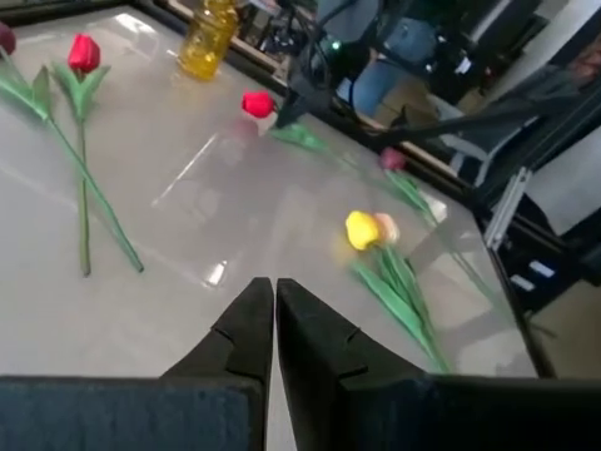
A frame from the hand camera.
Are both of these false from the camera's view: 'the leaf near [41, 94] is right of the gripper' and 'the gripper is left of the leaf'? Yes.
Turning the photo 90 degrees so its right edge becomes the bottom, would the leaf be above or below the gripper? Above.
